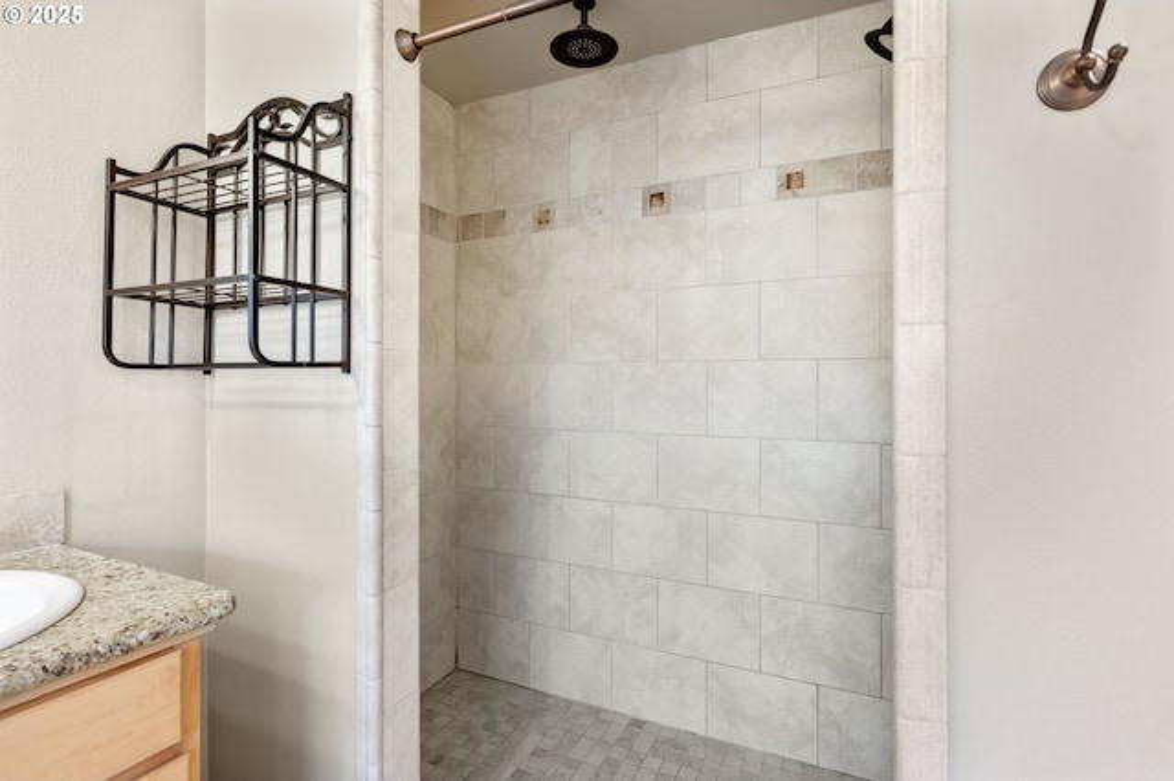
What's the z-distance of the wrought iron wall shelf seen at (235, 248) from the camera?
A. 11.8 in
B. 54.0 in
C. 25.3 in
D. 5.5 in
B.
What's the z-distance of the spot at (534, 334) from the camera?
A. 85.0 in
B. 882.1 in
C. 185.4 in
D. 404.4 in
A.
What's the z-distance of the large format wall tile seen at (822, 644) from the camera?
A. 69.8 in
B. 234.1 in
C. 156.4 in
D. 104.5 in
A.
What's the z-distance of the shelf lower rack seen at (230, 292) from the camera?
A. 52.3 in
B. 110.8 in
A.
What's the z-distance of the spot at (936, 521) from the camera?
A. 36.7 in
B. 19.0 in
A.
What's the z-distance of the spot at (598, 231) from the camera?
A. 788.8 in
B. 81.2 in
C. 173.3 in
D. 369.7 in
B.
